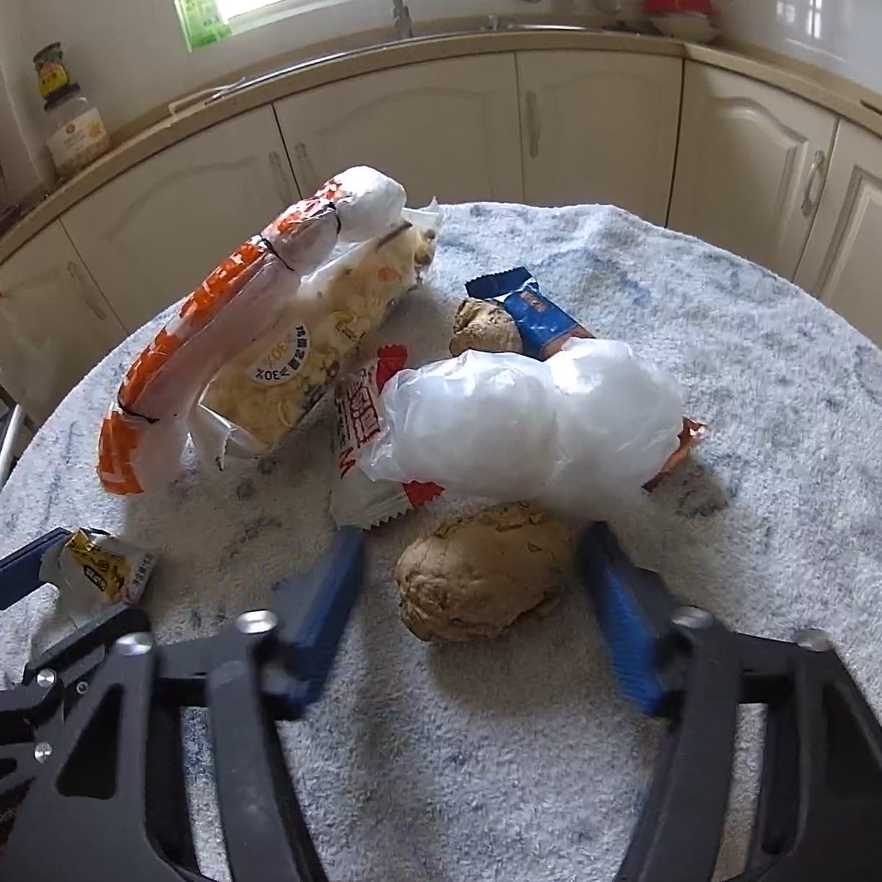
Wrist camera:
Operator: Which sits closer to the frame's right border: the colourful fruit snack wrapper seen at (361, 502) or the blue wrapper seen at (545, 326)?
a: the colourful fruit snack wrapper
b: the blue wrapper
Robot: b
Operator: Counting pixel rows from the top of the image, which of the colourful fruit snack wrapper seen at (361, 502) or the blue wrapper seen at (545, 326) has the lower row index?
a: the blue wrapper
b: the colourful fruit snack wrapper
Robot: a
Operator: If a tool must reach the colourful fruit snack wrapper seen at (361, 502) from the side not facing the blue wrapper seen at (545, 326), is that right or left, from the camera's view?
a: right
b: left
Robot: b
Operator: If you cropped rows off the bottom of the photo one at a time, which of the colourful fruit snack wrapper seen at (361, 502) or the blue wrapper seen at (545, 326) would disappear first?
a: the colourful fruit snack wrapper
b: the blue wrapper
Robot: a
